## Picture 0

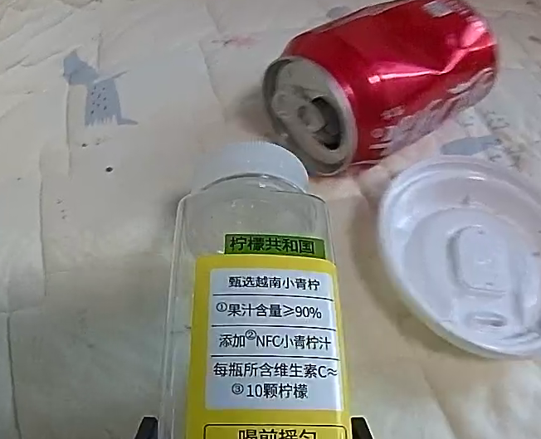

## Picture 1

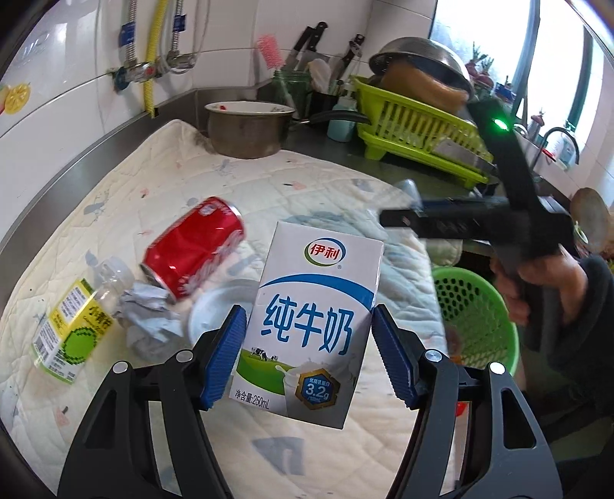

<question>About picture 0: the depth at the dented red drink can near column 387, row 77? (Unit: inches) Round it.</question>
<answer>8 inches</answer>
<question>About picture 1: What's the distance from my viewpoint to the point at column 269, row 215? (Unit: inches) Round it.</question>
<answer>13 inches</answer>
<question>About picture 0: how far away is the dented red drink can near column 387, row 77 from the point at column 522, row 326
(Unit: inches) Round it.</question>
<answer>4 inches</answer>
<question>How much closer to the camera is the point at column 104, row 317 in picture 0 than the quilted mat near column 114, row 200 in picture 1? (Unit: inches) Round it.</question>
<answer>4 inches</answer>
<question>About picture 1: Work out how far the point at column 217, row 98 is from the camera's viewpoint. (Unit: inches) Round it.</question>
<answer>19 inches</answer>
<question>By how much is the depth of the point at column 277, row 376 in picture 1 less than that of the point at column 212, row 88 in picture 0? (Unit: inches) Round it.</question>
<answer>7 inches</answer>
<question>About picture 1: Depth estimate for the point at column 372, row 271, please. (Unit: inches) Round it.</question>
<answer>5 inches</answer>
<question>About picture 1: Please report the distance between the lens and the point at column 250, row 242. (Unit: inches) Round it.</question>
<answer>11 inches</answer>
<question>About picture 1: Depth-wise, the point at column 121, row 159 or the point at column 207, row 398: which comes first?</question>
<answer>The point at column 207, row 398</answer>
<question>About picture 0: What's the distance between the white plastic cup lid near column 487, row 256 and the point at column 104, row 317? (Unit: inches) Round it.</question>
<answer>6 inches</answer>
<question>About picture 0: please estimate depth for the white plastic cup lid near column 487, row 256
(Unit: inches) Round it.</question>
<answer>8 inches</answer>
